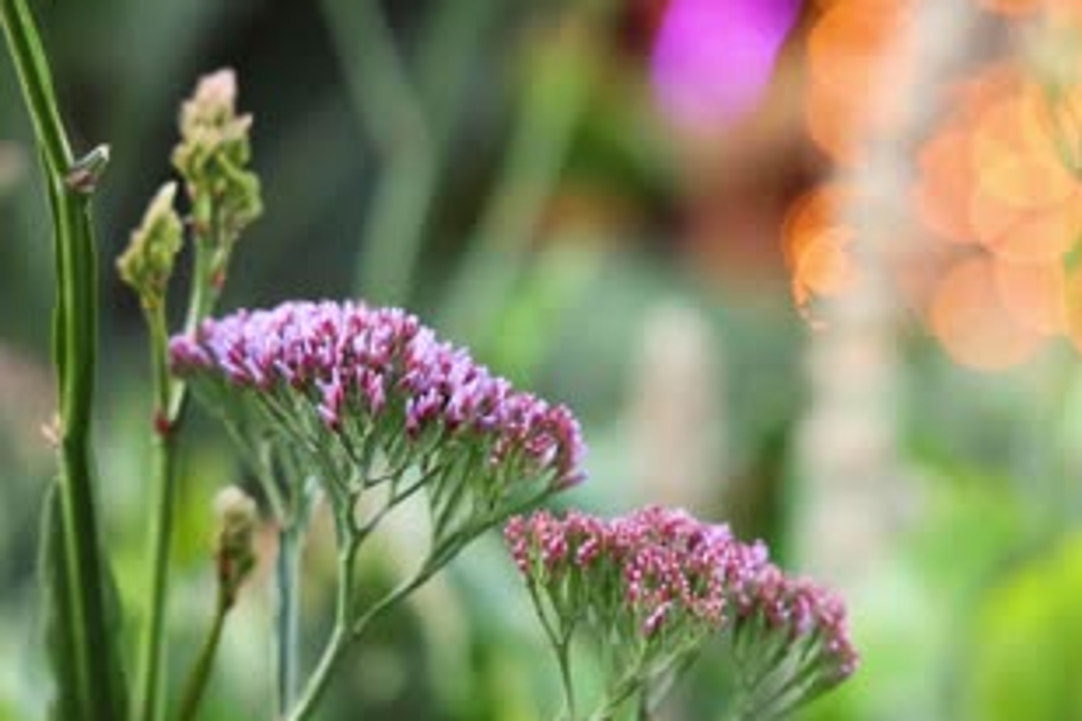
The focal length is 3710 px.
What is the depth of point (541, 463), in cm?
65.7
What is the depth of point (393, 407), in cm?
64.9
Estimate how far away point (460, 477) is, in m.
0.664
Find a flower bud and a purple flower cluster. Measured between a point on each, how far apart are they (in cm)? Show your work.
Flower bud: at (218, 162), depth: about 69.1 cm
Purple flower cluster: at (383, 379), depth: about 64.5 cm
Gap across the image: about 5.4 cm
Depth gap = 69.1 - 64.5 = 4.6 cm
Distance = sqrt(gap across the image^2 + depth gap^2) = sqrt(5.4^2 + 4.6^2) = 7.1 cm
